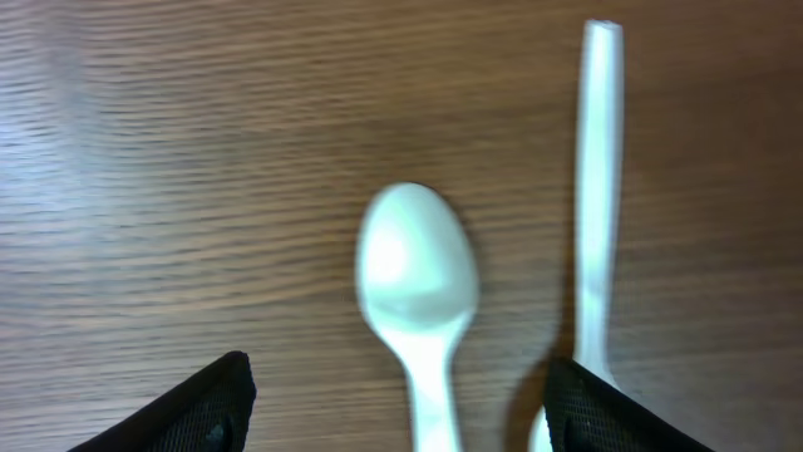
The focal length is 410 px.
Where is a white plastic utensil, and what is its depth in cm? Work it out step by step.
Location: (600, 73)
Opposite edges: (575, 202), (617, 203)
Size in pixels = sqrt((617 - 575)^2 + (203 - 202)^2) = 42 px
True size ≈ 1.3 cm
Distance = focal length * true size / size in pixels = 410 * 1.3 / 42 = 12.7 cm
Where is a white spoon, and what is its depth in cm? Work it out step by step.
Location: (417, 270)
Opposite edges: (364, 317), (472, 317)
Size in pixels = 472 - 364 = 108 px
True size ≈ 3.4 cm
Distance = focal length * true size / size in pixels = 410 * 3.4 / 108 = 12.9 cm
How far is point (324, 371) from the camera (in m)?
0.132
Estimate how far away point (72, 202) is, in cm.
12.0
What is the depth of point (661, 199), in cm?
12.9
